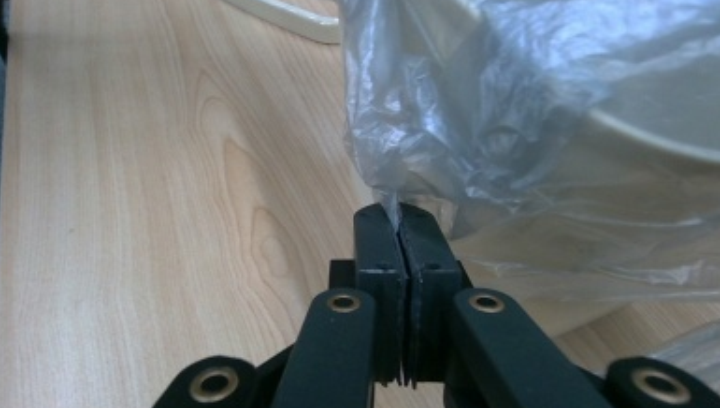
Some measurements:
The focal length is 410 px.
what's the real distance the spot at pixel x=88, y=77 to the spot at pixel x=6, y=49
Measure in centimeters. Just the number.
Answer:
8.3
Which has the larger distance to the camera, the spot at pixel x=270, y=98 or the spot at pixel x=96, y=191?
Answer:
spot at pixel x=270, y=98
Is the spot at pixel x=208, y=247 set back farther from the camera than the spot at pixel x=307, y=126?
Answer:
nope
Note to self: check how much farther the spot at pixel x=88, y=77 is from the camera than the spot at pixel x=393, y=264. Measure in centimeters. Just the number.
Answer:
20.0
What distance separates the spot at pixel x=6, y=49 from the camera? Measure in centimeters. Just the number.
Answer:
30.3
